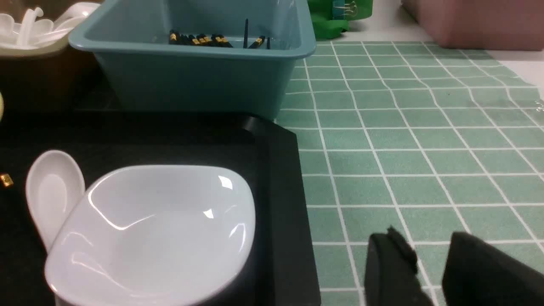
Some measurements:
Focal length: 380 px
the spot at (270, 188) depth:
29 cm.
the spot at (52, 92) ↔ the spot at (316, 225) distance:
29 cm.
closer one (the spot at (381, 166), the spot at (168, 16)):
The spot at (381, 166).
the spot at (24, 149) camera range:
37 cm.
the spot at (228, 196) depth from viewpoint:
28 cm.
closer one (the spot at (52, 92), the spot at (316, 225)):
The spot at (316, 225).
